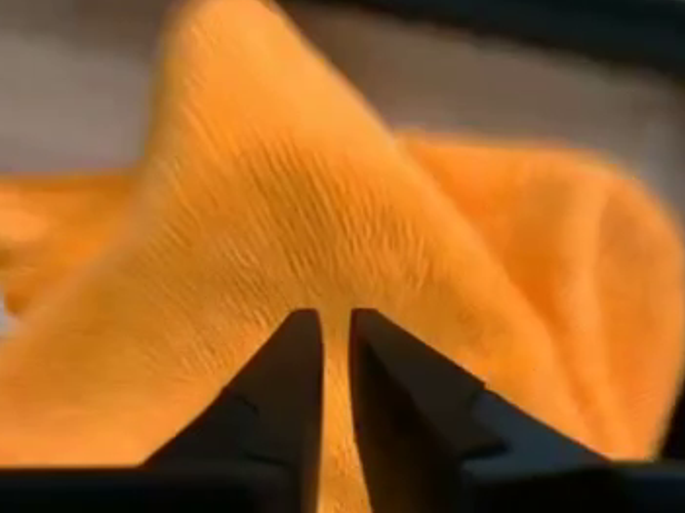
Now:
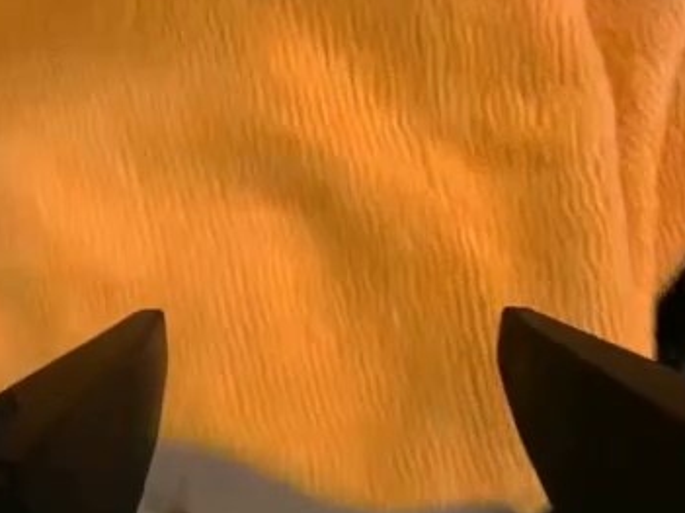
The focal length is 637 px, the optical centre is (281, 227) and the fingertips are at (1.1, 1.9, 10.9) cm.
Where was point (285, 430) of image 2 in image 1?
out of view
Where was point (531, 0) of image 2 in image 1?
[451, 279]
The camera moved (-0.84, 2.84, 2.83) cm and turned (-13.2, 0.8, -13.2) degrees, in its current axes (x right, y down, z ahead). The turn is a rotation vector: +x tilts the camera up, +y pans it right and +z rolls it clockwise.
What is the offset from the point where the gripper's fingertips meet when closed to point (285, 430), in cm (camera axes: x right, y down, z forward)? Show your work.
Match in image 1: out of view, so can't triangulate
Depth: about 15.2 cm
Right of the camera = (x - centre x) * depth / focal length = (285 - 281) * 15.2 / 637 = 0.1 cm
Down from the camera = (y - centre y) * depth / focal length = (430 - 227) * 15.2 / 637 = 4.8 cm
Offset = (right, down, depth) - fingertips = (0.1, 4.8, 15.2) - (1.1, 1.9, 10.9) = (-1.0, 2.9, 4.3) cm
Is that point where the fingertips would close? no
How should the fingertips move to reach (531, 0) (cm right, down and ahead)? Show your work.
Match in image 1: (451, 279)
Lens distortion: small
With the camera's turn undone = (451, 279) rotated by (13.2, -0.8, 13.2) degrees = (442, 169)
Parallax in y = 169 - 0 = 169 px
Pixels from centre = 169 - 227 = -58 px
Depth = (focal length * move down - pixels from centre * move ahead) / parallax = (637 * 2.84 - (-58) * 2.83) / 169 = (1809.08 - (-164.14)) / 169 = 1973.22 / 169 = 11.7 cm
Right of the camera = (x - centre x) * depth / focal length = (531 - 281) * 11.7 / 637 = 4.6 cm
Down from the camera = (y - centre y) * depth / focal length = (0 - 227) * 11.7 / 637 = -4.2 cm
Offset = (right, down, depth) - fingertips = (4.6, -4.2, 11.7) - (1.1, 1.9, 10.9) = (3.5, -6.1, 0.8) cm
Is that point where the fingertips would close? no
